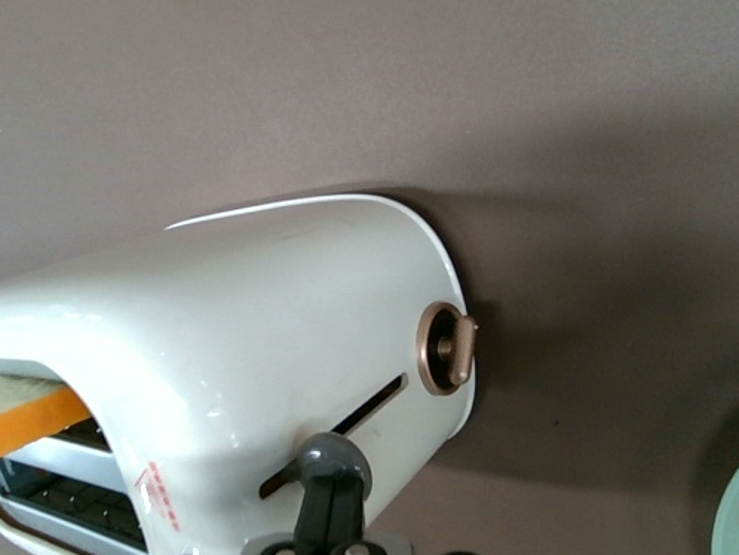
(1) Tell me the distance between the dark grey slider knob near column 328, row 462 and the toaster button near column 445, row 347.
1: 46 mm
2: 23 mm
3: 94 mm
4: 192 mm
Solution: 3
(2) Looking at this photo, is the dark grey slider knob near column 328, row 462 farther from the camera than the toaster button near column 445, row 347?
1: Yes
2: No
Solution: 2
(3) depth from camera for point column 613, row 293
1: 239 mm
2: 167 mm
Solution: 1
